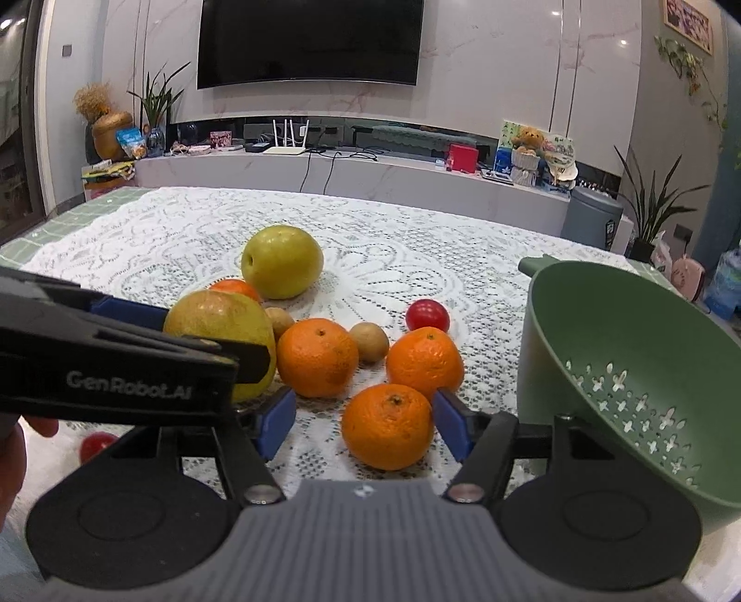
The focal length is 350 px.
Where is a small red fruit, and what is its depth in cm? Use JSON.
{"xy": [425, 312], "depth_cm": 24.1}
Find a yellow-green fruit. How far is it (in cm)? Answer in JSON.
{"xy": [281, 260], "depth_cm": 24.5}
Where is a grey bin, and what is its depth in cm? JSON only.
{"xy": [593, 216], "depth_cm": 114.1}
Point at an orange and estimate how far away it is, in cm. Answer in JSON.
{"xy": [387, 421], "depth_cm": 14.6}
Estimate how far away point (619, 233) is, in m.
1.325
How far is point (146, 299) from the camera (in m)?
0.264
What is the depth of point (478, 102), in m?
1.406
